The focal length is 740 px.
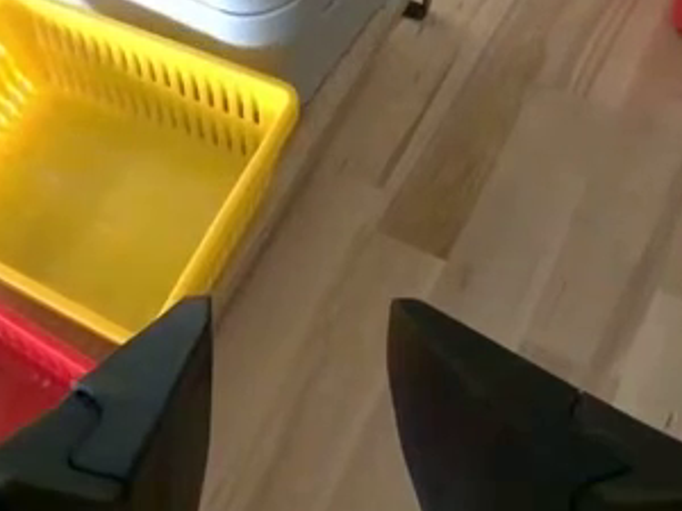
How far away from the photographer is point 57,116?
1.275ft

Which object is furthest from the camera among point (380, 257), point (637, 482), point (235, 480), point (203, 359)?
point (380, 257)

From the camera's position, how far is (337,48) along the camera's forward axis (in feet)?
1.25

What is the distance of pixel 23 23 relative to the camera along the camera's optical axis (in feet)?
1.14

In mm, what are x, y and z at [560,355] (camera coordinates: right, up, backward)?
(96, -44, -344)

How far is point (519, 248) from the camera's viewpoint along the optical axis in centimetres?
36.6

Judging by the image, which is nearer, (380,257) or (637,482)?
(637,482)

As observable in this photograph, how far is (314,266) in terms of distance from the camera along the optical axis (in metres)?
0.36

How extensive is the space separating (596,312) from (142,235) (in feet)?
0.71

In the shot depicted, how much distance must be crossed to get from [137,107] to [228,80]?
3.42 inches

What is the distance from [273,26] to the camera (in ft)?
0.97

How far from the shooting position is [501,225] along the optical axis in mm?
372

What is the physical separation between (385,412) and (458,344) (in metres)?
0.25

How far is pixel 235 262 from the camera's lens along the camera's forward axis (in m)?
0.36

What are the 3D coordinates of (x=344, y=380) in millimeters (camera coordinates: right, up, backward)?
(0, -56, -340)

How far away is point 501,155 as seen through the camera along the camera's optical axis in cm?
38.8

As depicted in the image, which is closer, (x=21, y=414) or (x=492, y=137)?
(x=21, y=414)

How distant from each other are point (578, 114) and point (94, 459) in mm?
378

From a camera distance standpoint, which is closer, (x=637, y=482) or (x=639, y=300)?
(x=637, y=482)

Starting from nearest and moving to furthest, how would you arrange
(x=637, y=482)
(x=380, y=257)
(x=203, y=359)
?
(x=637, y=482), (x=203, y=359), (x=380, y=257)

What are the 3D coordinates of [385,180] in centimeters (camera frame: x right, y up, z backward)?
(2.2, 3.9, -38.3)

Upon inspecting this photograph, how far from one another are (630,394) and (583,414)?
0.933ft

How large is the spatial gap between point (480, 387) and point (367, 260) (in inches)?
11.25
